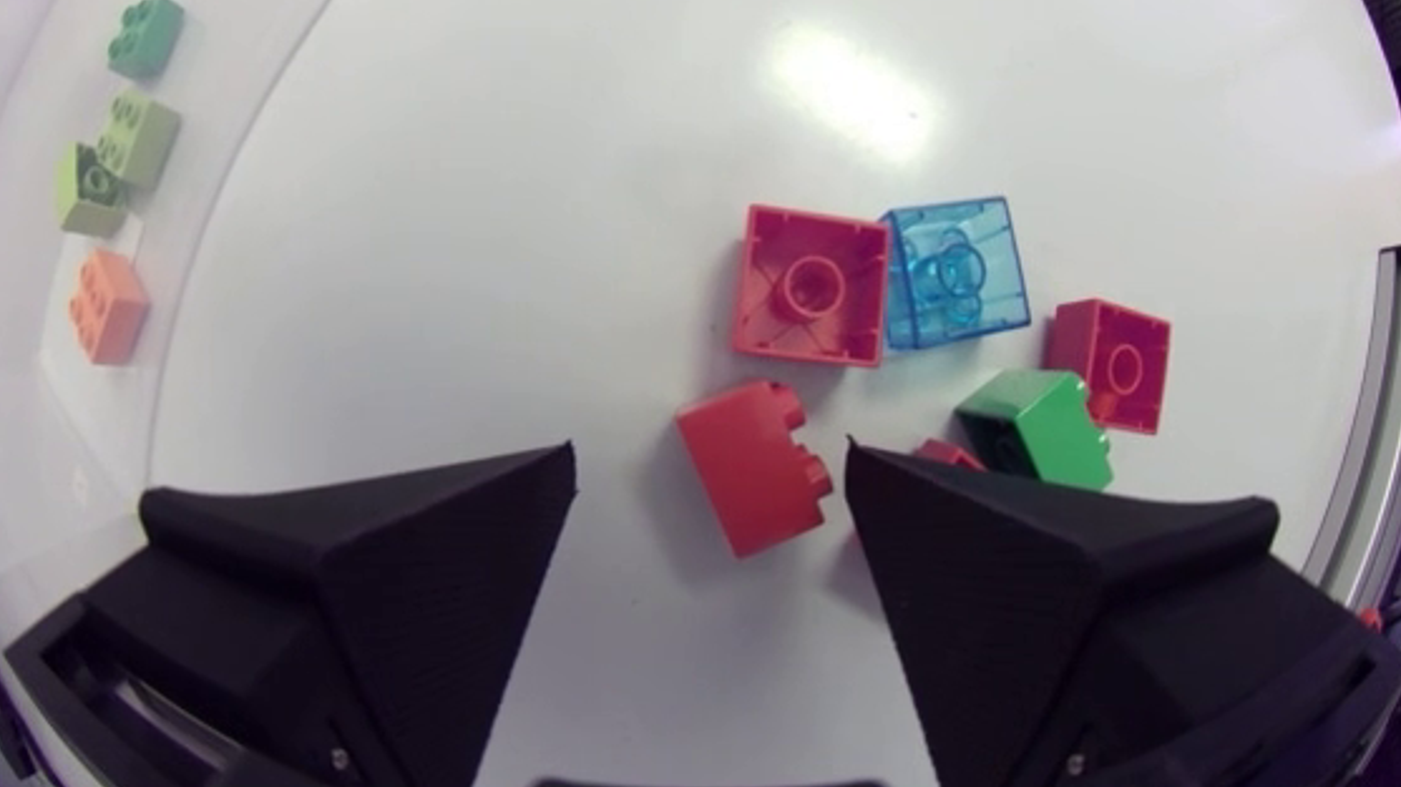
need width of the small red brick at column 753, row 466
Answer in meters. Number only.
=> 0.02
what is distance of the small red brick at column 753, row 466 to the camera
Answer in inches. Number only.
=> 4
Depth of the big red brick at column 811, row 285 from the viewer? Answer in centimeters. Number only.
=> 13
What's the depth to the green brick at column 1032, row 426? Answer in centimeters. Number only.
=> 11
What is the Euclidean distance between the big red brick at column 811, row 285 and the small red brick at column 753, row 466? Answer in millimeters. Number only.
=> 42
